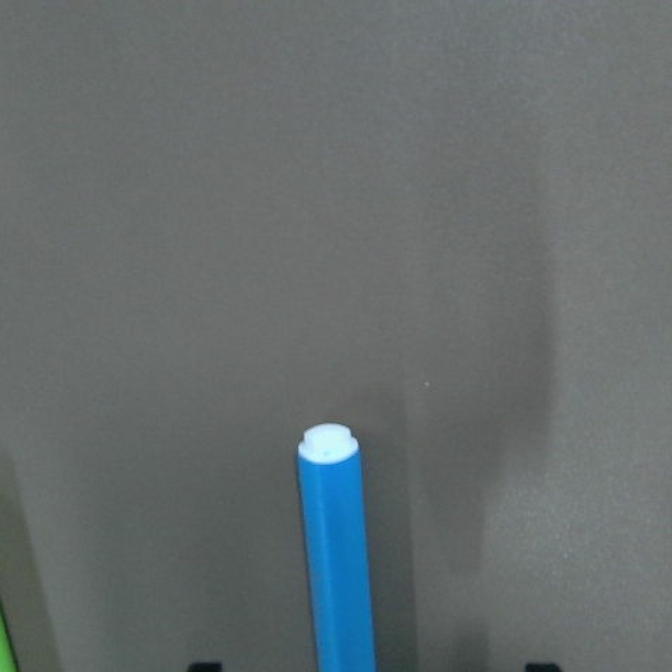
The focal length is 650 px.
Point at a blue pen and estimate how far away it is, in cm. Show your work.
Position in the image: (329, 448)
Edges: (307, 551), (366, 546)
Size in pixels = sqrt((366 - 307)^2 + (551 - 546)^2) = 59 px
Real size ≈ 1.6 cm
Distance from the camera = focal length * real size / size in pixels = 650 * 1.6 / 59 = 17.6 cm
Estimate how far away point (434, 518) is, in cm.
17.8
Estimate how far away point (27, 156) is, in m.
0.168
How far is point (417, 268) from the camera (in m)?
0.165
